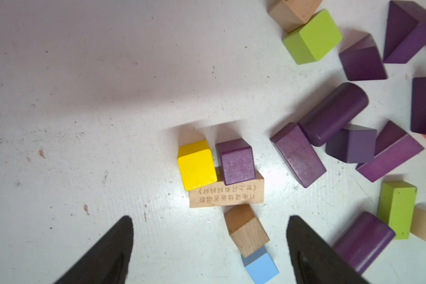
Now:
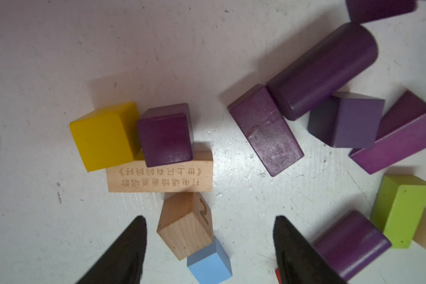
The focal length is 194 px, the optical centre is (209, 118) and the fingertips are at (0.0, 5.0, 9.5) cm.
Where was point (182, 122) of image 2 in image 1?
[250, 151]
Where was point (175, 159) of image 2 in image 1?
[244, 178]
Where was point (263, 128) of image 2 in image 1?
[298, 153]
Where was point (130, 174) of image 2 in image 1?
[206, 193]
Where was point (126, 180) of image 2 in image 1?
[203, 197]
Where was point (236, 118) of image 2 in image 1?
[279, 147]
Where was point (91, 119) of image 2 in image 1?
[193, 152]
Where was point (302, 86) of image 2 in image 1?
[324, 124]
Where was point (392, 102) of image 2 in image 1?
[380, 129]
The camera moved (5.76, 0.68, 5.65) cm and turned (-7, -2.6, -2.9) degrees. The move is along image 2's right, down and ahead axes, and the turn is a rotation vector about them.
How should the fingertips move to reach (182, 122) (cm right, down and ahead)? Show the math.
In image 1: (250, 151)
Lens distortion: small
With the camera's turn undone = (250, 151) rotated by (7, 2.6, 2.9) degrees = (258, 129)
Shift in x = 258 - 182 = 76 px
Pixels from centre = 258 - 209 = 49 px
Depth = (focal length · move right - pixels from centre · move ahead) / shift = (194 · 5.76 - 49 · 5.65) / 76 = (1117.44 - 276.85) / 76 = 840.59 / 76 = 11.1 cm
Right of the camera = (x - centre x) · depth / focal length = (182 - 209) · 11.1 / 194 = -1.5 cm
Down from the camera = (y - centre y) · depth / focal length = (122 - 118) · 11.1 / 194 = 0.2 cm
Offset = (right, down, depth) - fingertips = (-1.5, 0.2, 11.1) - (0.0, 5.0, 9.5) = (-1.5, -4.8, 1.6) cm
Between the fingers? no
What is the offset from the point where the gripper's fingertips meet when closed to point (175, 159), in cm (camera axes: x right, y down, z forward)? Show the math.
In image 1: (244, 178)
Lens distortion: small
With the camera's turn undone = (244, 178) rotated by (7, 2.6, 2.9) degrees = (250, 155)
Shift in x = 250 - 175 = 75 px
Pixels from centre = 250 - 209 = 41 px
Depth = (focal length · move right - pixels from centre · move ahead) / shift = (194 · 5.76 - 41 · 5.65) / 75 = (1117.44 - 231.65) / 75 = 885.79 / 75 = 11.8 cm
Right of the camera ≈ -2.1 cm
Down from the camera ≈ 2.3 cm
Offset = (right, down, depth) - fingertips = (-2.1, 2.3, 11.8) - (0.0, 5.0, 9.5) = (-2.1, -2.7, 2.3) cm
Between the fingers? no
